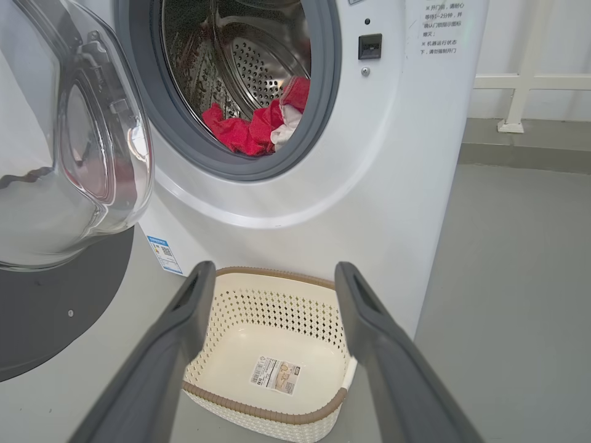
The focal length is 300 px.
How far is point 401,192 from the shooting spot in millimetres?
347

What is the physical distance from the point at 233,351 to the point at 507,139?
0.931 meters

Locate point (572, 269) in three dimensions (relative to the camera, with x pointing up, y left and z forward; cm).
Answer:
(-9.0, -51.7, 60.7)

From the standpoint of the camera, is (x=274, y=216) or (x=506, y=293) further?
(x=506, y=293)

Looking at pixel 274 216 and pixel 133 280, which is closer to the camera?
pixel 274 216

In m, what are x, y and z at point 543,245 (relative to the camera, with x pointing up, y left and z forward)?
(-0.050, -0.504, 0.664)

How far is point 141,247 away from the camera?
80.8 centimetres

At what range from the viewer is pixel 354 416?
1.413 feet

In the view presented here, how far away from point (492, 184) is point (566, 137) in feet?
0.853

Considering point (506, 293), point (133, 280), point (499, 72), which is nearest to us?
point (506, 293)

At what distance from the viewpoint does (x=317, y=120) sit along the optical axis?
13.89 inches

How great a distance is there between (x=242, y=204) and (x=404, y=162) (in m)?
0.253

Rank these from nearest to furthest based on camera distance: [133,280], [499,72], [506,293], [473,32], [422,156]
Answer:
[473,32]
[422,156]
[506,293]
[133,280]
[499,72]

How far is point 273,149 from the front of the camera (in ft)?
1.571

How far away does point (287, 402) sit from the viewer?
448 millimetres

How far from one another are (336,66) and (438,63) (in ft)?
0.315

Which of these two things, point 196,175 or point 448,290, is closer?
point 196,175

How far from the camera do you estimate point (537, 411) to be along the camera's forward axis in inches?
16.42

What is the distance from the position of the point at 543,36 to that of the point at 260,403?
1.091 m

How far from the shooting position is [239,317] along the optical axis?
56.0 cm

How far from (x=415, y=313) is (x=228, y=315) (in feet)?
1.033

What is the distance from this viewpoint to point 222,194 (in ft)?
1.603

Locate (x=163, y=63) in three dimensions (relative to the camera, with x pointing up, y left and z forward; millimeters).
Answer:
(247, 206, 451)
